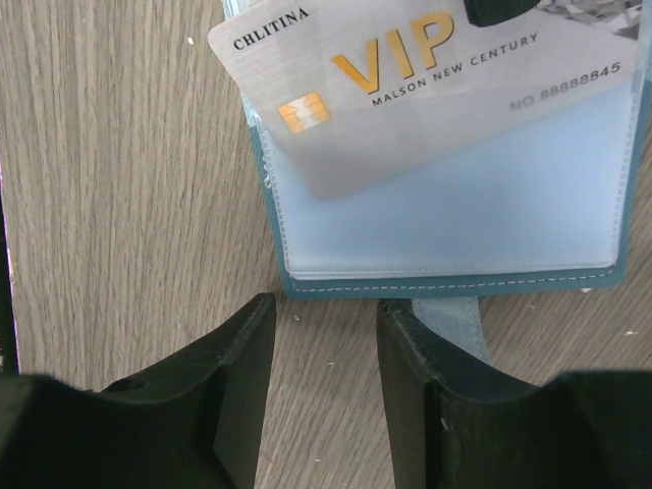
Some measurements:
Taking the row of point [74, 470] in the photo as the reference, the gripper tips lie above it.
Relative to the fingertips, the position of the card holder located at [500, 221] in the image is higher.
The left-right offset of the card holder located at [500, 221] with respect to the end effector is 5.0 cm right.
